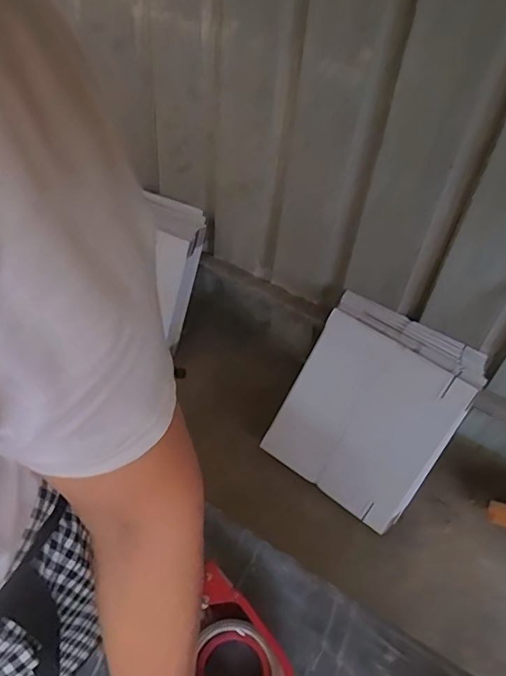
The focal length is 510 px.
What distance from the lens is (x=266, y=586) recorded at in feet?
1.898

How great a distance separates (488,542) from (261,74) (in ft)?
4.186

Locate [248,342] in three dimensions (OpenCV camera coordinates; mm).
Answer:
(-14, 15, 1597)

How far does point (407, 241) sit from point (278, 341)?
1.531 ft

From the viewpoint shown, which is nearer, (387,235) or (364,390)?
(364,390)

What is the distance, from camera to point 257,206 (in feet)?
4.713

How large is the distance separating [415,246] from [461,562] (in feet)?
2.648

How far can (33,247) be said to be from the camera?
153 millimetres

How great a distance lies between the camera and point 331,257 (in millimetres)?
1397

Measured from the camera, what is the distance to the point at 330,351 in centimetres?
131.0

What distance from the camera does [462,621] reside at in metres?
1.181

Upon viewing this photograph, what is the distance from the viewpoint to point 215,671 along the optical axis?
0.489 m

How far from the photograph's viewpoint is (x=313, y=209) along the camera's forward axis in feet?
4.486

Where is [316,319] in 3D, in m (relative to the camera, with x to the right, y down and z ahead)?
(0.176, -0.053, 1.442)

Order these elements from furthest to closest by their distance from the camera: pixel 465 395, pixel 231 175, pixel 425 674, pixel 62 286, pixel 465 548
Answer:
pixel 231 175 > pixel 465 548 > pixel 465 395 > pixel 425 674 > pixel 62 286

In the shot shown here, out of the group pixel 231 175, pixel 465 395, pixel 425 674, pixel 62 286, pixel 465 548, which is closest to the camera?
pixel 62 286

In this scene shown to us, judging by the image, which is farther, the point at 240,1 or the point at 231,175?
the point at 231,175

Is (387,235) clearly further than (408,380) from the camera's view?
Yes

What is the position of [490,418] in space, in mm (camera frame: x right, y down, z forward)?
(599, 204, 1312)

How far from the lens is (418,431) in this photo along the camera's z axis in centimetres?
119.3

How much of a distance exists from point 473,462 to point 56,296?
139.7 cm

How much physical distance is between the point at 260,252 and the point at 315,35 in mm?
552

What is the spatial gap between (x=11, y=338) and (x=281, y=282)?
1331mm
